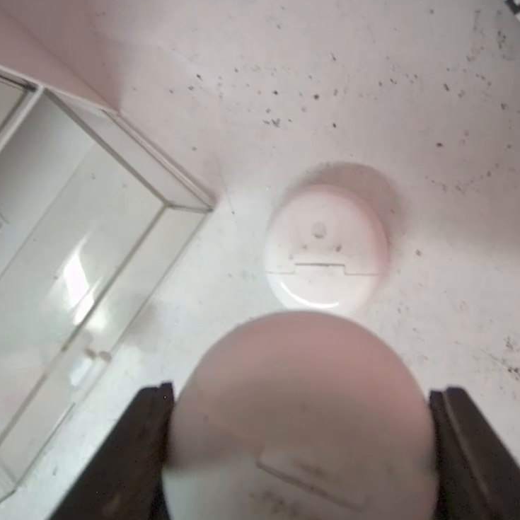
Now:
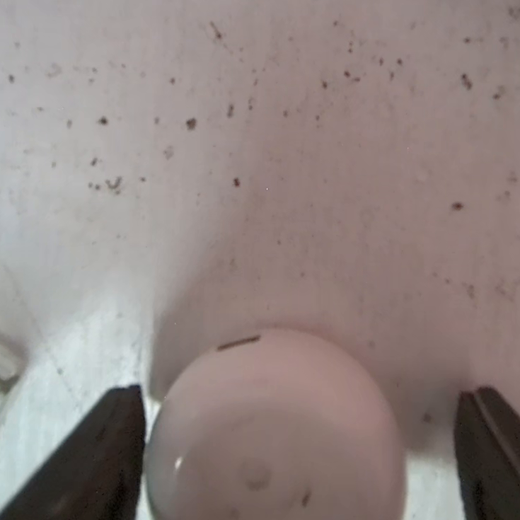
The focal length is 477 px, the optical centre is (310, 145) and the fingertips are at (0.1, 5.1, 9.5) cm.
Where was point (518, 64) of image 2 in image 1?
[470, 81]
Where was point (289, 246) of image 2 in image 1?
[356, 158]
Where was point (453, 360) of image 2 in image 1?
[434, 219]
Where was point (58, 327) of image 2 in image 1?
[236, 188]
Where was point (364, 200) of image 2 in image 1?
[395, 138]
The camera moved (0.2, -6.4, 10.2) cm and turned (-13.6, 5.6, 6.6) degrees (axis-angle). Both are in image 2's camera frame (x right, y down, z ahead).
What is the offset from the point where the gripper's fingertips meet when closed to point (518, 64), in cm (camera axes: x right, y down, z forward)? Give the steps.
Same point in image 1: (470, 81)
Lens distortion: small
Without the rotation = (470, 81) rotated by (13.6, -5.6, -6.6) degrees = (413, -53)
Disparity in y = -53 − 64 = -117 px
Pixels from centre = -53 − 145 = -198 px
Depth = (focal length × move down − pixels from centre × move ahead) ÷ disparity = (477 × (-6.4) − (-198) × 10.2) ÷ (-117) = (-3052.8 − (-2019.6)) ÷ (-117) = -1033.2 ÷ (-117) = 8.8 cm
Right of the camera = (x − centre x) × depth ÷ focal length = (518 − 310) × 8.8 ÷ 477 = 3.8 cm
Down from the camera = (y − centre y) × depth ÷ focal length = (64 − 145) × 8.8 ÷ 477 = -1.5 cm
From the fingertips = (right, down, depth) − fingertips = (3.8, -1.5, 8.8) − (0.1, 5.1, 9.5) = (3.7, -6.6, -0.7) cm
Between the fingers? no
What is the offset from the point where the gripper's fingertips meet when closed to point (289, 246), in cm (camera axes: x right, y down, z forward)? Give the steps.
Same point in image 1: (356, 158)
Lens distortion: small
Without the rotation = (356, 158) rotated by (13.6, -5.6, -6.6) degrees = (304, 41)
Disparity in y = 41 − 246 = -205 px
Pixels from centre = 41 − 145 = -104 px
Depth = (focal length × move down − pixels from centre × move ahead) ÷ disparity = (477 × (-6.4) − (-104) × 10.2) ÷ (-205) = (-3052.8 − (-1060.8)) ÷ (-205) = -1992 ÷ (-205) = 9.7 cm
Right of the camera ≈ -0.4 cm
Down from the camera ≈ 1.9 cm
From the fingertips = (right, down, depth) − fingertips = (-0.4, 1.9, 9.7) − (0.1, 5.1, 9.5) = (-0.5, -3.2, 0.2) cm
Between the fingers? no
